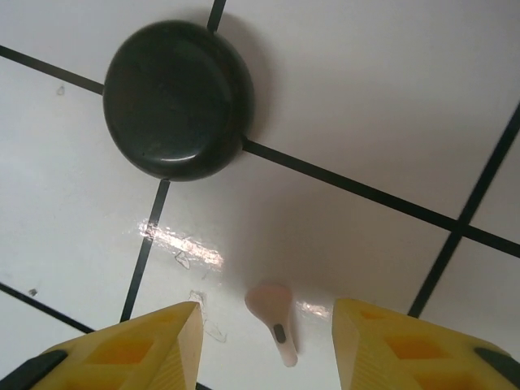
Query: If one arm comes in from the left edge of the photo and another from the right, which arm is nearer to the glossy black round disc-shaped case at <179, 97>, left or right?
Result: Left
Query: Turning the camera which way, right or left, would succeed in moving the glossy black round disc-shaped case at <179, 97> toward the centre of the frame?
Result: Left
